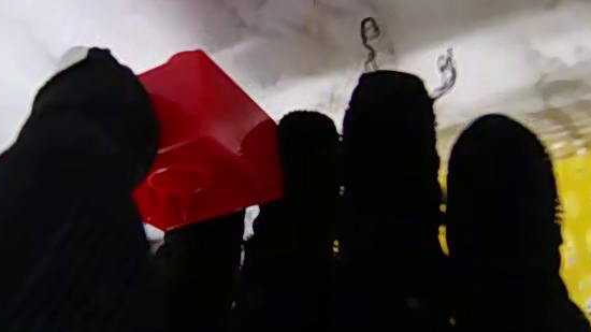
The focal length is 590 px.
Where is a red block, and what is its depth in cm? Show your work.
Pixel: (216, 170)
Edge pixels: (176, 55), (219, 215)
Span in the image = √((219 - 176)² + (215 - 55)²) = 166 px
Physical span ≈ 3.5 cm
Distance from the camera = focal length × physical span / span in the image = 590 × 3.5 / 166 = 12.4 cm
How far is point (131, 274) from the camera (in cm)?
7.1
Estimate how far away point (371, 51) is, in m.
0.148
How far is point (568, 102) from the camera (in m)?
0.164
